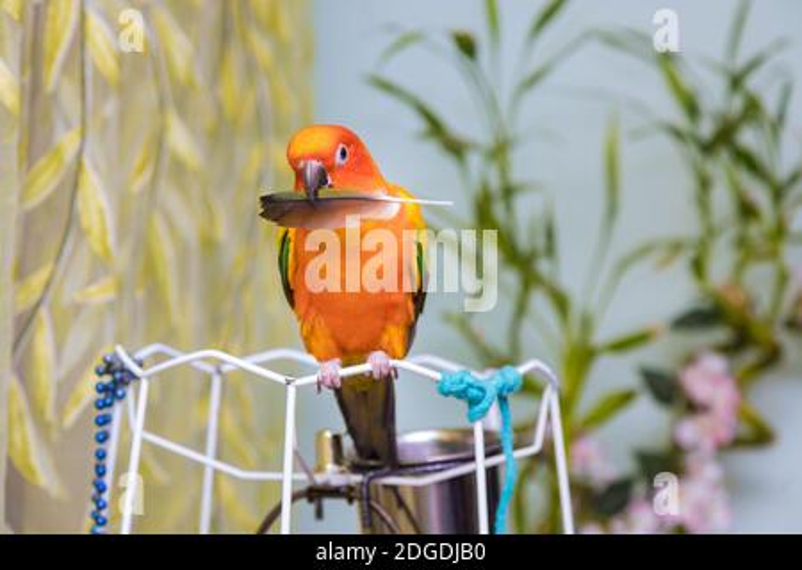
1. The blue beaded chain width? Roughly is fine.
1cm
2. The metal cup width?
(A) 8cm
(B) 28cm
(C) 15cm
A
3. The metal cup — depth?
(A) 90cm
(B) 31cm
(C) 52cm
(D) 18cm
A
